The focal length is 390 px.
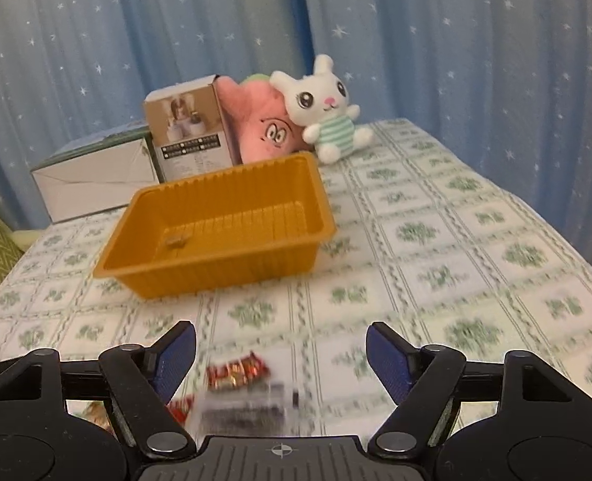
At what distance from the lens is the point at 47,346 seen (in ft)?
1.295

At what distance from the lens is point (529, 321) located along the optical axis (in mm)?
306

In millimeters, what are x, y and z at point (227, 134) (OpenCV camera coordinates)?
(-123, -193, 687)

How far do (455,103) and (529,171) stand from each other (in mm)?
257

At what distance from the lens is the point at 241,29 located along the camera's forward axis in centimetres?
80.9

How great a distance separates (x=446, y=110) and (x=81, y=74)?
3.195 ft

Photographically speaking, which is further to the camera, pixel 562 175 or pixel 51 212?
pixel 562 175

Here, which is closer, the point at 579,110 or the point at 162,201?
the point at 162,201

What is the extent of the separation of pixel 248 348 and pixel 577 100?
969mm

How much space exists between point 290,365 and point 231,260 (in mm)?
128

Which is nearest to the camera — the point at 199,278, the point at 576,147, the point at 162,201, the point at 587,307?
the point at 587,307

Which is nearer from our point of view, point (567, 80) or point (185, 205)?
point (185, 205)

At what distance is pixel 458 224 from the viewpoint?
17.97 inches

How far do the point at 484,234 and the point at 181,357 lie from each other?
0.409m

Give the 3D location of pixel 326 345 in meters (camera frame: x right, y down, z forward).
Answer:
(0.027, 0.093, 0.342)

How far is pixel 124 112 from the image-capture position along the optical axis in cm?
96.2

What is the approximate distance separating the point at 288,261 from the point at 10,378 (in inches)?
13.81

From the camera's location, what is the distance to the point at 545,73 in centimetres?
71.8

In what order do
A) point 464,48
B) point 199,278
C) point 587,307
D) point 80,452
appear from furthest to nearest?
point 464,48 → point 199,278 → point 587,307 → point 80,452

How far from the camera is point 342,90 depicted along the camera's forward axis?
64.1cm

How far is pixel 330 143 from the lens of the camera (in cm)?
64.8

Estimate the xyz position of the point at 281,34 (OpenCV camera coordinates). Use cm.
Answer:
(-2.7, -43.6, 75.0)

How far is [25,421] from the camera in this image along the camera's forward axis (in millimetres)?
53
